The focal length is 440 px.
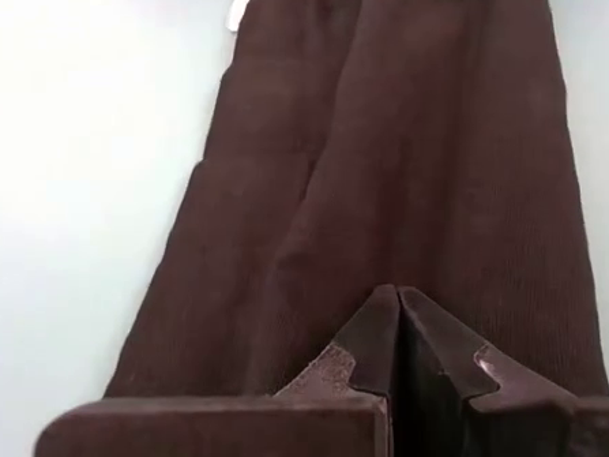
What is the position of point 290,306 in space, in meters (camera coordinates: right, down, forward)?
(-0.003, 0.021, 0.123)

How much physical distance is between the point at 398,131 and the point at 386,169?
0.054 feet

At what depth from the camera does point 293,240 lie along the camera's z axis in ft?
0.441

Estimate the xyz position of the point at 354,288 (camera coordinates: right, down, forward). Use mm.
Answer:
(14, 17, 123)

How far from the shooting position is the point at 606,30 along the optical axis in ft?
0.584

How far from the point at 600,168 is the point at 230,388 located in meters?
0.136

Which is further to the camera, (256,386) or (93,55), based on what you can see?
(93,55)

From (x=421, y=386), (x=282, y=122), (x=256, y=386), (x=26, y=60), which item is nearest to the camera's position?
(x=421, y=386)

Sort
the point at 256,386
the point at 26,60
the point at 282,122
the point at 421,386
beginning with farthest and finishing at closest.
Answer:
the point at 26,60 → the point at 282,122 → the point at 256,386 → the point at 421,386

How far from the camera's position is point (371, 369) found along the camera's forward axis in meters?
0.065

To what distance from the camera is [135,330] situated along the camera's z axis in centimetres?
13.3

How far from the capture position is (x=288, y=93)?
0.566 ft

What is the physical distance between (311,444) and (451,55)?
6.31 inches

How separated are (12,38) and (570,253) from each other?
27.3 centimetres

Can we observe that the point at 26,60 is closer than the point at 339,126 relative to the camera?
No

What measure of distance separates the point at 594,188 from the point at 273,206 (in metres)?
0.106

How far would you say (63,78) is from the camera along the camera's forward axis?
0.215 metres

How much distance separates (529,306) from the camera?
0.356 ft

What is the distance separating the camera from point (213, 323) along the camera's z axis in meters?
0.130

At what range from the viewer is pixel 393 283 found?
123 millimetres

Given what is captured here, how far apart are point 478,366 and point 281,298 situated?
0.070 metres

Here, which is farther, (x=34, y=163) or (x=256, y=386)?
(x=34, y=163)

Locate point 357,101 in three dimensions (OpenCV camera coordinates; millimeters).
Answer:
(19, -45, 155)
